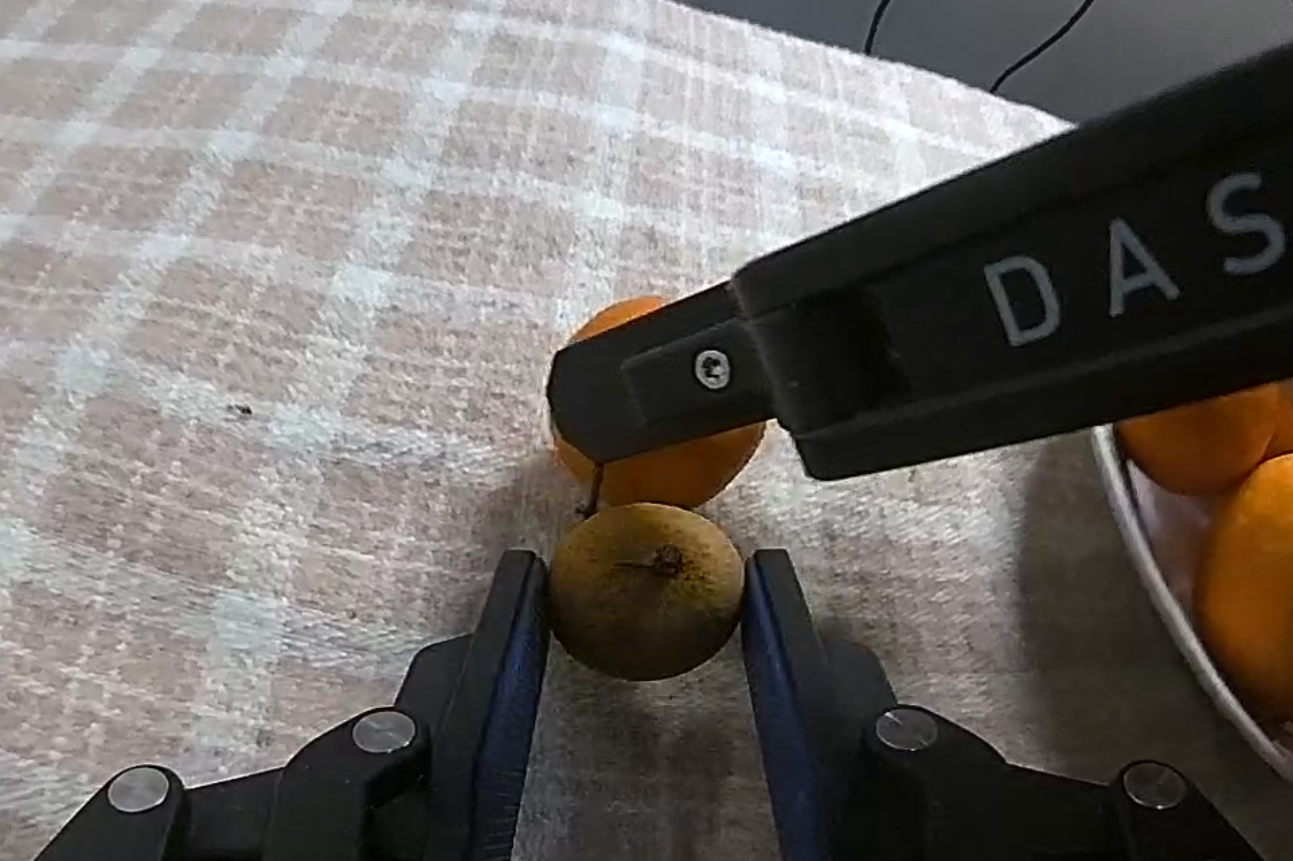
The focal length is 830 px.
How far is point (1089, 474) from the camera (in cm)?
18.8
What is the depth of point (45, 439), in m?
0.125
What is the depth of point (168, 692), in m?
0.107
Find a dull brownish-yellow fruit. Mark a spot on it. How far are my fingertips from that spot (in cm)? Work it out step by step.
Where the fingertips would meet: pixel (644, 577), depth ~ 13.1 cm
Dull brownish-yellow fruit: pixel (643, 582), depth ~ 11.5 cm
Ahead = object depth - fingertip depth = 11.5 - 13.1 = -1.6 cm
Right of the fingertips ~ 0.0 cm
Down from the fingertips ~ -0.3 cm
Distance = sqrt(ahead**2 + right**2 + down**2) = sqrt((-1.6)**2 + 0.0**2 + (-0.3)**2) = 1.6 cm
